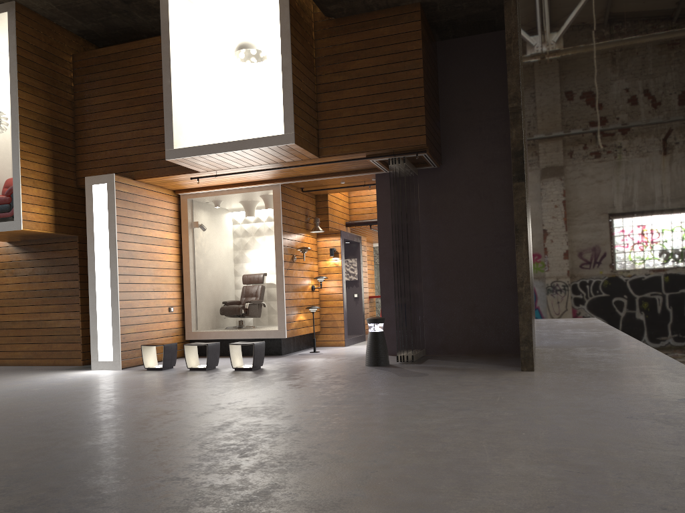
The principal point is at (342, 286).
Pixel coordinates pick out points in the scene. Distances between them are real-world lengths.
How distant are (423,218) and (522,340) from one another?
3.11m

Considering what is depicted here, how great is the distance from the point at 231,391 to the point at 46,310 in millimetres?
5469

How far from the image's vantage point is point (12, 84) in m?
9.08

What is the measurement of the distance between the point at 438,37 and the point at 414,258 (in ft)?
11.9

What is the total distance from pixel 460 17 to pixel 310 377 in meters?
5.72

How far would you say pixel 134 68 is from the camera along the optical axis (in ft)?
32.0

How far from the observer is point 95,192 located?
370 inches

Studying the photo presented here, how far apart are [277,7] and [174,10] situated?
5.47ft

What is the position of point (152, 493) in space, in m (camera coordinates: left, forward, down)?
(1.01, 3.16, 1.11)

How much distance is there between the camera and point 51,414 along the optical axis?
5638 millimetres

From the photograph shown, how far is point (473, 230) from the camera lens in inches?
371

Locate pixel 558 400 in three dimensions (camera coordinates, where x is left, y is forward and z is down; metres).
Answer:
(-1.93, 5.31, 1.03)

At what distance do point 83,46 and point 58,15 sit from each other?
0.87 m

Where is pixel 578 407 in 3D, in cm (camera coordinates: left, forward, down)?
(-198, 495, 102)

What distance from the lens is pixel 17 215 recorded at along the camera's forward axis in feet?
29.7

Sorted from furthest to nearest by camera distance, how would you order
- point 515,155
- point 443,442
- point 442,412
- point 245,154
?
1. point 245,154
2. point 515,155
3. point 442,412
4. point 443,442

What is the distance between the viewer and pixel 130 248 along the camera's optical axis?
31.4ft

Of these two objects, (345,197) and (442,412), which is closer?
(442,412)

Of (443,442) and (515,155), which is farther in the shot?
(515,155)

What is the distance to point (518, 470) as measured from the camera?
10.9 ft

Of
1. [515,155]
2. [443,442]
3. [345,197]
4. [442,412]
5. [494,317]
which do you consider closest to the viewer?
[443,442]

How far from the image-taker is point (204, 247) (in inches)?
448

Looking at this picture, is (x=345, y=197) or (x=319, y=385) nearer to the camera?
(x=319, y=385)
